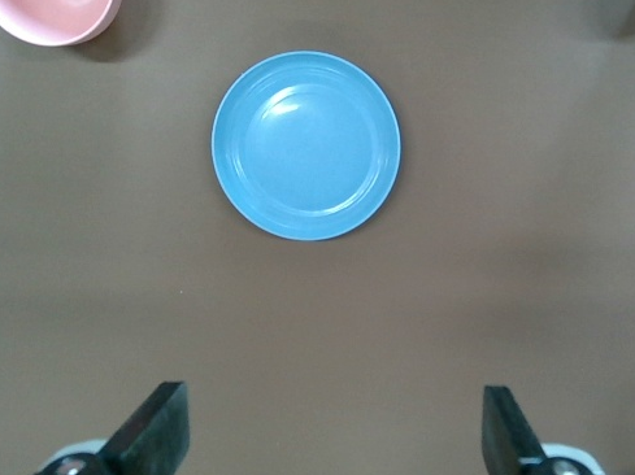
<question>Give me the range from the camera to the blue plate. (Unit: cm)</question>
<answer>54.8 centimeters.</answer>
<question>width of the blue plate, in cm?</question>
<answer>20.0 centimeters.</answer>
